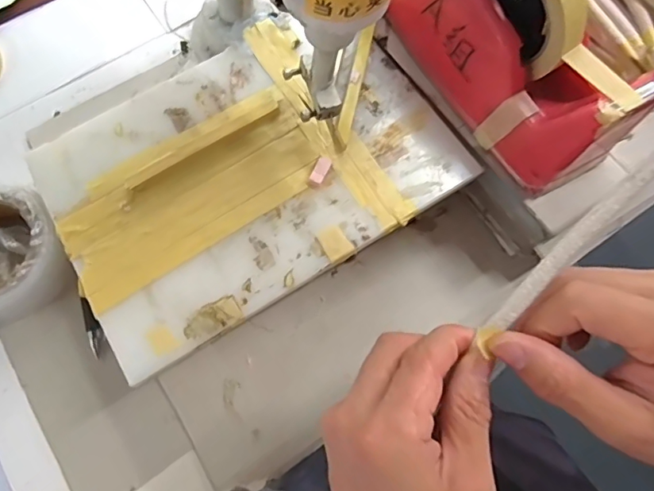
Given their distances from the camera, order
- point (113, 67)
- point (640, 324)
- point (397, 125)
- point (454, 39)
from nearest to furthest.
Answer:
point (640, 324), point (454, 39), point (397, 125), point (113, 67)

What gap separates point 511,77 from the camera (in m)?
0.34

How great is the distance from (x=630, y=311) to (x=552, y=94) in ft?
0.63

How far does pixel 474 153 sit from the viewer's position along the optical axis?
1.304ft

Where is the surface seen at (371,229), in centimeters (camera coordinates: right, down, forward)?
(3.0, -1.3, 37.1)

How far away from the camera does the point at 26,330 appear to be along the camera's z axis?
0.38 m

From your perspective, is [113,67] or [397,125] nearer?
[397,125]

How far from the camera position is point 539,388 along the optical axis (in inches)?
10.03

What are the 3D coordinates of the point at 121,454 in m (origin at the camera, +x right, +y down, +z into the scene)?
(-0.155, 0.154, 0.367)

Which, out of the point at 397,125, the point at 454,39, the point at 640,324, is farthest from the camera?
the point at 397,125

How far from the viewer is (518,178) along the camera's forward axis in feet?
1.27

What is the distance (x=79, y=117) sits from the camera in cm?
42.4

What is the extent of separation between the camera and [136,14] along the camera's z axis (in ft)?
1.52

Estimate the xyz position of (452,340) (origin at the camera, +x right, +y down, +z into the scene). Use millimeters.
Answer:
(60, 46, 264)

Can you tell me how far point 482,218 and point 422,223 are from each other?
49 millimetres

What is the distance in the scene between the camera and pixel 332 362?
405 millimetres

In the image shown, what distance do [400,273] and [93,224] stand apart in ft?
0.82

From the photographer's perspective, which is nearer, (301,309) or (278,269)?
(278,269)

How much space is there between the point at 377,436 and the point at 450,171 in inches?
8.66

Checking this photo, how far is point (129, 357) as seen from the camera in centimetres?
33.0

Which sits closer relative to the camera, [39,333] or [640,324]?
[640,324]

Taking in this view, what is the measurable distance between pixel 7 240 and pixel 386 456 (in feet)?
1.09

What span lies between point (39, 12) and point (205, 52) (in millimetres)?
194
